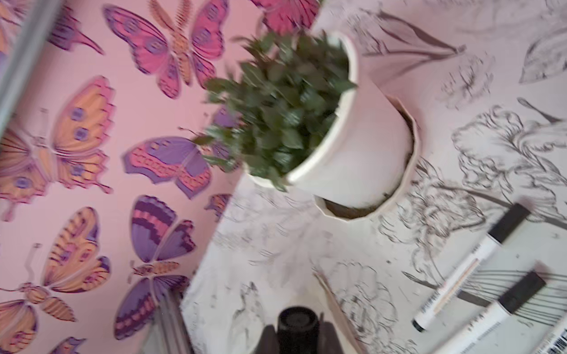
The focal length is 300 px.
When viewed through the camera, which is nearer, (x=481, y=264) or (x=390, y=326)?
(x=481, y=264)

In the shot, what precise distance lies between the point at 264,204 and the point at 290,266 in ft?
0.432

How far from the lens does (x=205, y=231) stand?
2.366ft

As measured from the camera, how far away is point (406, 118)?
35.9cm

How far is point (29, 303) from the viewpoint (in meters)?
0.590

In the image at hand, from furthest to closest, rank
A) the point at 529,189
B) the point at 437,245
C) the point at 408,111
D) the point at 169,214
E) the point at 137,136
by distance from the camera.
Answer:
the point at 169,214
the point at 137,136
the point at 408,111
the point at 437,245
the point at 529,189

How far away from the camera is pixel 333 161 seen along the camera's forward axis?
27.2 cm

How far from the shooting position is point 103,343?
0.688 m

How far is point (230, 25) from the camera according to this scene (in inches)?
23.60

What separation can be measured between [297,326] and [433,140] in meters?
0.306

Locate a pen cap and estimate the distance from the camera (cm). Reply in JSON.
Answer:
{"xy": [295, 320], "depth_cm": 9.3}

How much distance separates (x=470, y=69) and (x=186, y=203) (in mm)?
568

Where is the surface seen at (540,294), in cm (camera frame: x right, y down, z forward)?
(20.1, 8.6, 23.0)

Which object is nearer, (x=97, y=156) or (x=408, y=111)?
(x=408, y=111)

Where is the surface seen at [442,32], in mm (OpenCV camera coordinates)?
(201, -170, 369)

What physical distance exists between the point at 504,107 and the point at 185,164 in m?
0.552

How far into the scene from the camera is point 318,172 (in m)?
0.274

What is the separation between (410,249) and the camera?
31.8cm
